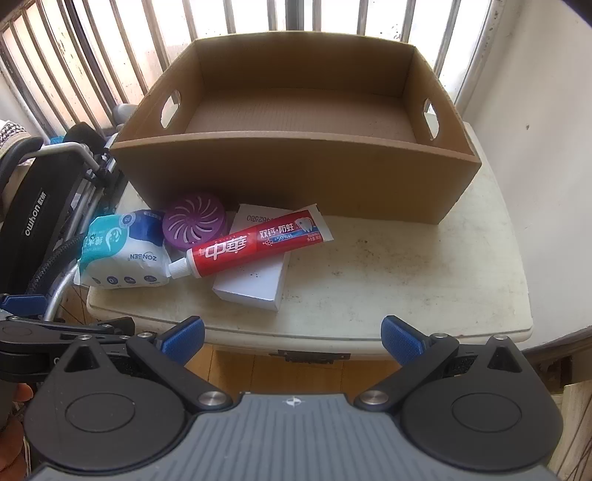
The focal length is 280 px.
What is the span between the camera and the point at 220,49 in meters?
0.347

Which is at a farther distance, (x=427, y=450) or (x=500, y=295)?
(x=500, y=295)

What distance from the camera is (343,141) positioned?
213 millimetres

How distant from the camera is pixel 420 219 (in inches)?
12.13

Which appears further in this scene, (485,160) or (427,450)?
(485,160)

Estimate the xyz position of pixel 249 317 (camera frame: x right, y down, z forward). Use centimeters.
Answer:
(-4.6, 6.4, 27.2)

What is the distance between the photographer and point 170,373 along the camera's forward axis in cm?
6.2

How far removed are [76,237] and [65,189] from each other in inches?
4.29

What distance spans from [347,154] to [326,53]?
10.54 inches

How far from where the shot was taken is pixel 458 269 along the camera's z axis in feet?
0.956

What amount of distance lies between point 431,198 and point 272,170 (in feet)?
0.561

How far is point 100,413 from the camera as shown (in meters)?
0.041

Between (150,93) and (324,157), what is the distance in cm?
23.0

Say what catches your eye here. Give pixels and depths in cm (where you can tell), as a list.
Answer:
- empty cardboard box [296,173]: 25.4 cm
- small cream table [407,281]: 28.7 cm
- white wall [536,147]
- red toothpaste tube [251,244]: 24.4 cm
- white box [255,281]: 24.8 cm
- folded wheelchair [40,207]

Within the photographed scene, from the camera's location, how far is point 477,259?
297 mm

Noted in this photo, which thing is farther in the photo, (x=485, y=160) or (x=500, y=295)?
(x=485, y=160)

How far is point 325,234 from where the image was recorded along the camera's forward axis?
0.250m

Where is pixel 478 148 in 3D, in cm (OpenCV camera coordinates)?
(32.4, -18.8, 38.4)
